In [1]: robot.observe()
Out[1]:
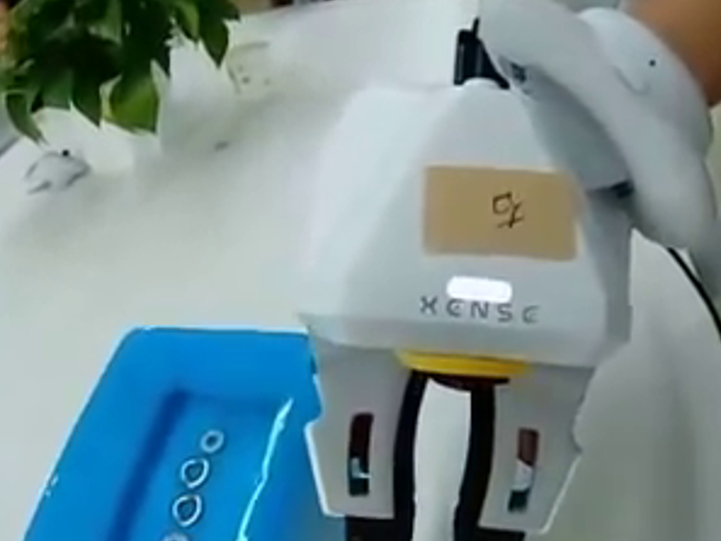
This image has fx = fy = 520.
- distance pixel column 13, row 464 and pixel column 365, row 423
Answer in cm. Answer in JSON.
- {"result_cm": 29.4}
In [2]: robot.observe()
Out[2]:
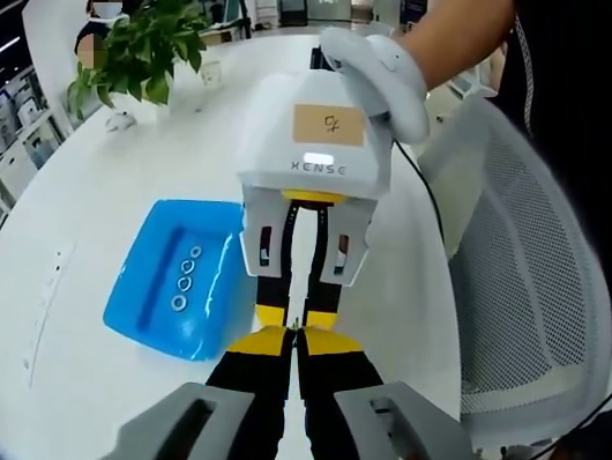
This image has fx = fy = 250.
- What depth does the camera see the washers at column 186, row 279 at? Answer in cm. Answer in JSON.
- {"result_cm": 25.6}
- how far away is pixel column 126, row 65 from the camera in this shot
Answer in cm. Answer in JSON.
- {"result_cm": 32.1}
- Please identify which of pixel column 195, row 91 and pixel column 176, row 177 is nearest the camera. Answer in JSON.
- {"result": "pixel column 176, row 177"}
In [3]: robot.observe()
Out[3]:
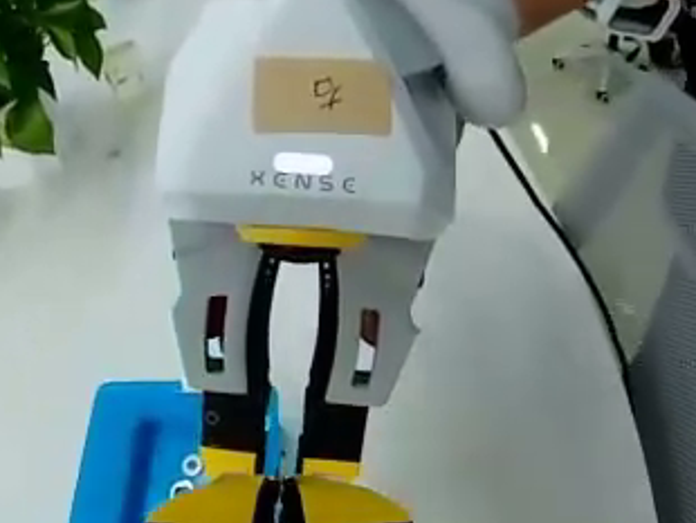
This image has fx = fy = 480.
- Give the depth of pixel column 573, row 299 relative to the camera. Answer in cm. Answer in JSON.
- {"result_cm": 35.4}
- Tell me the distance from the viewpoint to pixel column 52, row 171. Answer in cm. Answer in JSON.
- {"result_cm": 54.8}
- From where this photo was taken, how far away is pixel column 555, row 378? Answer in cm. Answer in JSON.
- {"result_cm": 31.2}
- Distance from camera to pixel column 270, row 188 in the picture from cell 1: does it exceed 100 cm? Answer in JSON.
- {"result": false}
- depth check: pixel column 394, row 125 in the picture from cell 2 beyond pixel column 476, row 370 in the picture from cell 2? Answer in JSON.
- {"result": false}
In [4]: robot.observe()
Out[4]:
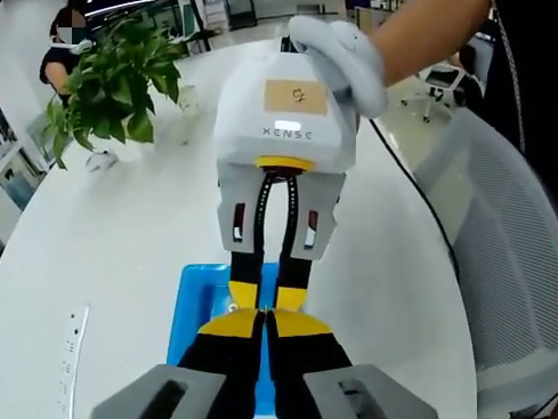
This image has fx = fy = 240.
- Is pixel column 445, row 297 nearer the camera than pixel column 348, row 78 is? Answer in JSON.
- {"result": false}
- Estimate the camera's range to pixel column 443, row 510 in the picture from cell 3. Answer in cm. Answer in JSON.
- {"result_cm": 26.1}
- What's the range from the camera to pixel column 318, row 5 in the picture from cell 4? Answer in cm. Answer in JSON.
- {"result_cm": 401.4}
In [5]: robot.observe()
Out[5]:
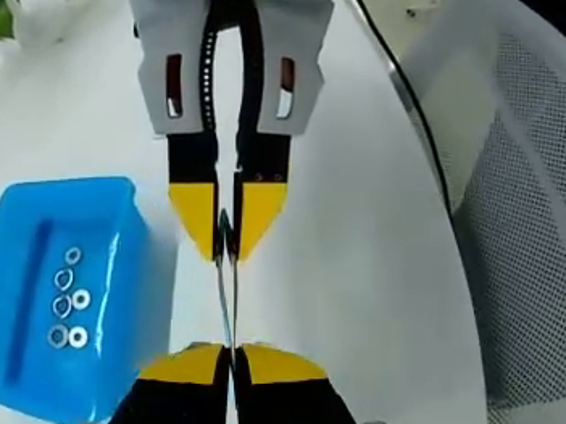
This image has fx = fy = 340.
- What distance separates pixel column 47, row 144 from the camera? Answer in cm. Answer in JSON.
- {"result_cm": 30.4}
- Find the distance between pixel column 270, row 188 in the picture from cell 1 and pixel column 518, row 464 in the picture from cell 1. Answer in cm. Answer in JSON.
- {"result_cm": 41.1}
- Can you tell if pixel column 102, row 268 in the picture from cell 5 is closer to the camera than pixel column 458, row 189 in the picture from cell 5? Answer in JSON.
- {"result": true}
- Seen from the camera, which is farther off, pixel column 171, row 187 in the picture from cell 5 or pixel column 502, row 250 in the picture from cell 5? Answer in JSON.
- {"result": "pixel column 502, row 250 in the picture from cell 5"}
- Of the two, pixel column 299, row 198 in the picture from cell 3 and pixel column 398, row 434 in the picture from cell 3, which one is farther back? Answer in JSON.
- {"result": "pixel column 398, row 434 in the picture from cell 3"}
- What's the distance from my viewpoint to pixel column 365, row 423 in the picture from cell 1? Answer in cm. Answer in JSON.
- {"result_cm": 15.0}
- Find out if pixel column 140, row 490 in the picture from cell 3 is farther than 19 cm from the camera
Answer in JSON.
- {"result": true}
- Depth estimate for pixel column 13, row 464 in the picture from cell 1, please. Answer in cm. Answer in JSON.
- {"result_cm": 28.4}
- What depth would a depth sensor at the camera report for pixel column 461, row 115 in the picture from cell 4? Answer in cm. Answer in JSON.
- {"result_cm": 28.1}
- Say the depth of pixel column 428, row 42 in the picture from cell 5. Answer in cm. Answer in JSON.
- {"result_cm": 31.1}
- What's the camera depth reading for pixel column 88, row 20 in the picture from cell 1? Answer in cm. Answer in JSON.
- {"result_cm": 42.1}
